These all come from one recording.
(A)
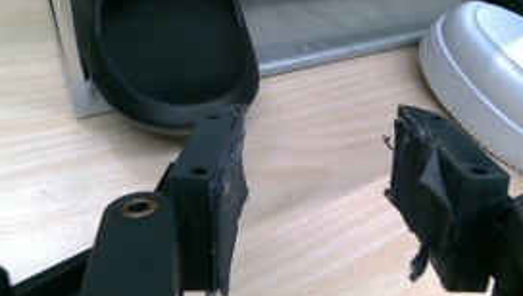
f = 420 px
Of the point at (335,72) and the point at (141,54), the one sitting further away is the point at (335,72).
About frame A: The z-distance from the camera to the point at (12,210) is 19.8 centimeters.
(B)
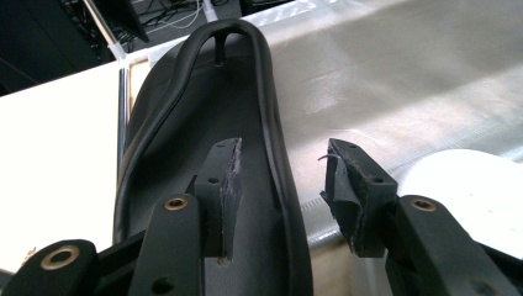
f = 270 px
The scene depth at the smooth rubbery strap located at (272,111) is 14.3 centimeters.
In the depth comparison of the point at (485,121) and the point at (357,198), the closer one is the point at (357,198).
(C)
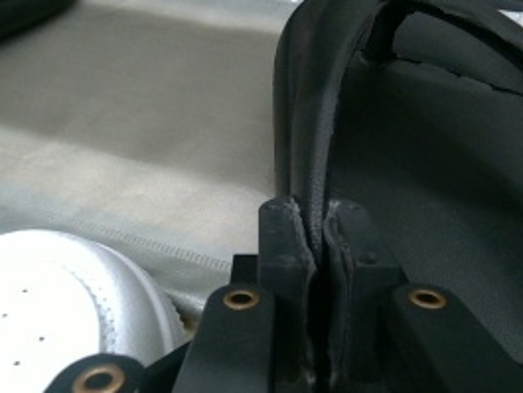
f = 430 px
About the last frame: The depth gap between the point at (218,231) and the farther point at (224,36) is 10.2 centimeters.
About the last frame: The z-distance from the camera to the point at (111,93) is 24.7 centimeters.
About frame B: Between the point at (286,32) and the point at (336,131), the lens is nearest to the point at (336,131).
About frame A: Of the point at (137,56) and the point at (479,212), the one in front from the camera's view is the point at (479,212).
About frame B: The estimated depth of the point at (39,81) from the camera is 125.0 centimeters.
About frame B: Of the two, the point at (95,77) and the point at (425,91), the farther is the point at (95,77).
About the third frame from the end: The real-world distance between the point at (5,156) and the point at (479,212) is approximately 21.7 centimeters.
